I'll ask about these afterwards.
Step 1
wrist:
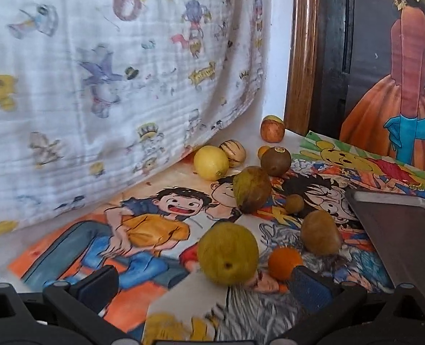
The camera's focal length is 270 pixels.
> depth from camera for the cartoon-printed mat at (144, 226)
29.5 cm
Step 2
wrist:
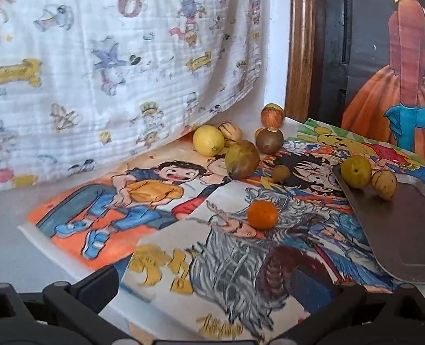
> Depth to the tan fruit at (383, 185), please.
34.7 cm
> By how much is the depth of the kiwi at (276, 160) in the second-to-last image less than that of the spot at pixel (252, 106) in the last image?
30.1 cm
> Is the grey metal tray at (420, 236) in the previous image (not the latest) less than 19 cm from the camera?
no
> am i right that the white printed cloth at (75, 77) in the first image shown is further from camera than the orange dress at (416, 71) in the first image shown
no
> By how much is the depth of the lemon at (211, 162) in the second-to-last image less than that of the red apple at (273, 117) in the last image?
28.5 cm
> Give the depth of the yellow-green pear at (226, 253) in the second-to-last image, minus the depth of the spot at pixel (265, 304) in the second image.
3.1 cm
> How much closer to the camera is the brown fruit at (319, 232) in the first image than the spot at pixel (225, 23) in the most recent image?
25.0 cm
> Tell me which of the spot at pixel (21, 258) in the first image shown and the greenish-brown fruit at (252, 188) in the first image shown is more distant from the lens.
the greenish-brown fruit at (252, 188) in the first image shown
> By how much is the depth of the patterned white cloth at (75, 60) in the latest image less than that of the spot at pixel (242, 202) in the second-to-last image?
8.2 cm
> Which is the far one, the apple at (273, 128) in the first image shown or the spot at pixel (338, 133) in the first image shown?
the spot at pixel (338, 133) in the first image shown
